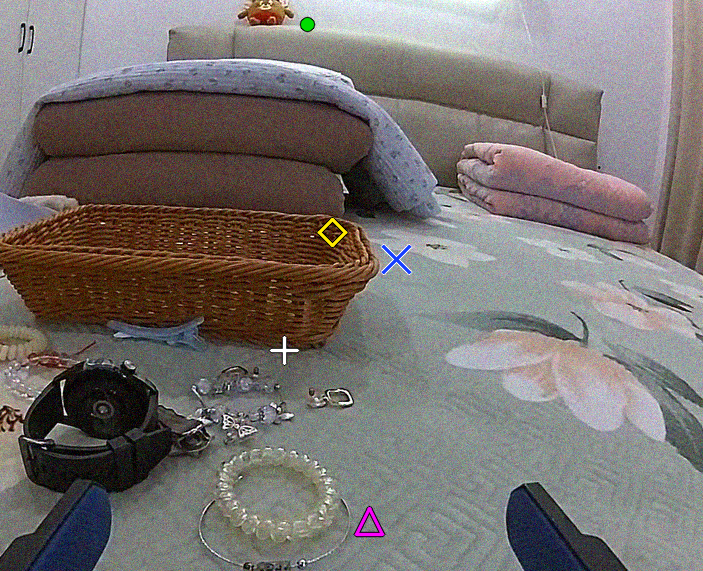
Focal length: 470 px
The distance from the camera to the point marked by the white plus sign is 12 inches.
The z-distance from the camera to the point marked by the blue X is 23 inches.
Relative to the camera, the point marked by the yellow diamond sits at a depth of 18 inches.
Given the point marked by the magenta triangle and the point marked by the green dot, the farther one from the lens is the point marked by the green dot.
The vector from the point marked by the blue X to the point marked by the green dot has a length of 68 inches.
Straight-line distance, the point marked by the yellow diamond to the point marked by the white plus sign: 6 inches.
